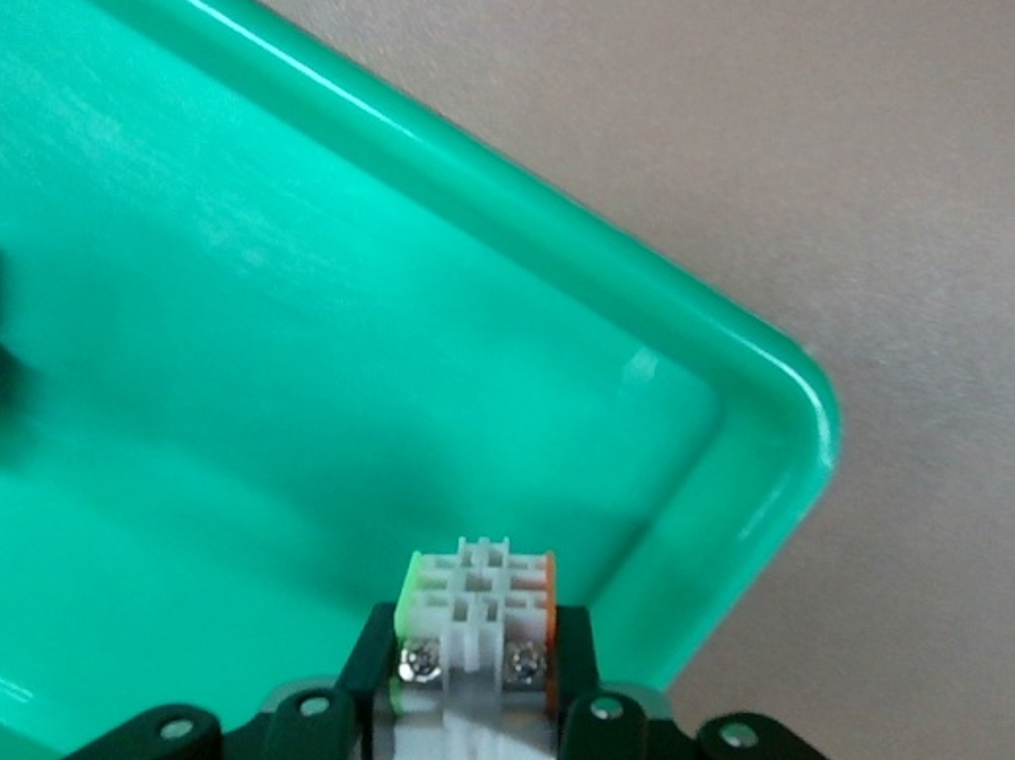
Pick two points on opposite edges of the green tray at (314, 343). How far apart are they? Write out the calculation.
Actual size ≈ 21.2 cm
Opposite edges: (2, 372), (820, 372)
Apparent size = 820 - 2 = 818 px
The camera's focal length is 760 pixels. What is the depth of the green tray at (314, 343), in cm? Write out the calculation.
Depth = focal length · actual size / apparent size = 760 · 21.2 / 818 = 19.7 cm
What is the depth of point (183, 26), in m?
0.162
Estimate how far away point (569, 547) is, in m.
0.218
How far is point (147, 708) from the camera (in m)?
0.238
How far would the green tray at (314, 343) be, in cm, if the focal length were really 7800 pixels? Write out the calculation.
Depth = focal length · actual size / apparent size = 7800 · 21.2 / 818 = 202.2 cm
